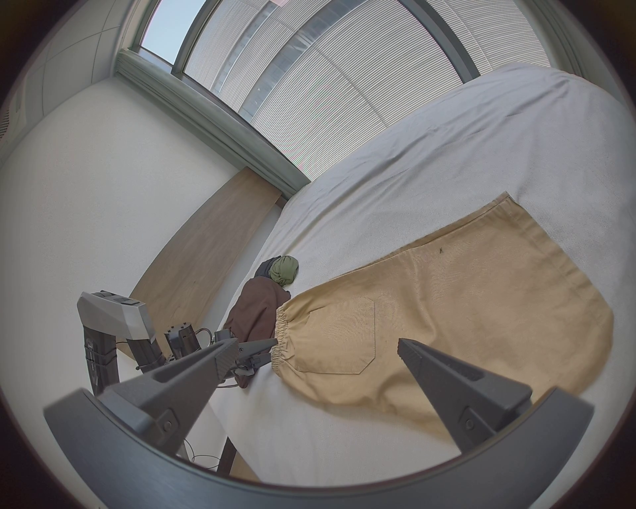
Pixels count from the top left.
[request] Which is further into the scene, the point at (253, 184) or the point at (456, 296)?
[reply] the point at (253, 184)
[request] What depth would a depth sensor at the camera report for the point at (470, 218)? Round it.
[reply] 0.21 meters
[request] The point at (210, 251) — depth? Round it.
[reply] 0.92 meters
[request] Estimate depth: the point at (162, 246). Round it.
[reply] 0.77 meters
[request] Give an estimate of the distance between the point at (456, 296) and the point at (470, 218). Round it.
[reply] 0.13 meters
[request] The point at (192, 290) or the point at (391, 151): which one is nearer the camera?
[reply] the point at (391, 151)
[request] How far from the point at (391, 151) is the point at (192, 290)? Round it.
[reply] 1.14 meters
